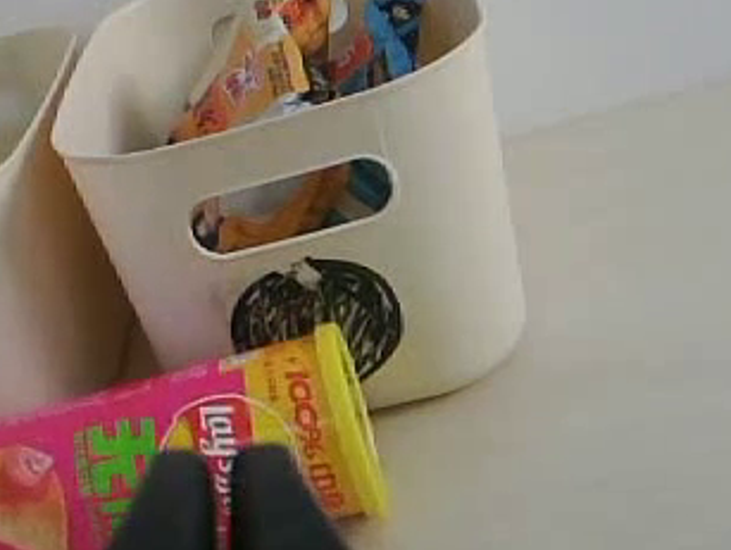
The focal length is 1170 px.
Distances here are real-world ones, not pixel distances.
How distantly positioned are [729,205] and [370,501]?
245mm

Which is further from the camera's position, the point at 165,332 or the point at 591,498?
the point at 165,332

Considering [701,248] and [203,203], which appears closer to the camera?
[203,203]

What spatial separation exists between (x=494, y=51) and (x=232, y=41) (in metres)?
0.160

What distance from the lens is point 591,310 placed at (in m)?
0.522

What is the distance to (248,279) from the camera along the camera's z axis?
0.453 metres

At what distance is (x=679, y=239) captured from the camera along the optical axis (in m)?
0.553

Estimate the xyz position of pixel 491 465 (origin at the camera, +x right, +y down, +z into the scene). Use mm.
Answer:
(46, 71, 453)

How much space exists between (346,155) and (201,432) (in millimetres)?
111

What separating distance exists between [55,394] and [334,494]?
0.140 meters

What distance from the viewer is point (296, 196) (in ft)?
1.621

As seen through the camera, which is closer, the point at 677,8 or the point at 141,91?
the point at 141,91

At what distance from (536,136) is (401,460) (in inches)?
10.68

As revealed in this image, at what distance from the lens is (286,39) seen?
515 mm

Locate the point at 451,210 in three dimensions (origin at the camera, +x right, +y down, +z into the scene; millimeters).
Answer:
(32, -25, 453)

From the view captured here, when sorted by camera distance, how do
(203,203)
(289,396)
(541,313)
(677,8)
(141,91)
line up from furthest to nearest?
(677,8) > (141,91) > (541,313) > (203,203) > (289,396)

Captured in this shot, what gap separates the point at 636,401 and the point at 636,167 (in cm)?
18.8

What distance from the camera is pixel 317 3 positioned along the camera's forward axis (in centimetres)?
57.1

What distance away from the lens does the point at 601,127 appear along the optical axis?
669mm

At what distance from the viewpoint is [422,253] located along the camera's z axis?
0.456 metres

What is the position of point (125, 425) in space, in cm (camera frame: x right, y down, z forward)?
(-8.6, 5.4, 41.6)

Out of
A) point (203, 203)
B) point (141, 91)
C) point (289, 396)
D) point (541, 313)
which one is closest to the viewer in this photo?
point (289, 396)

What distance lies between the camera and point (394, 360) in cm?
47.9
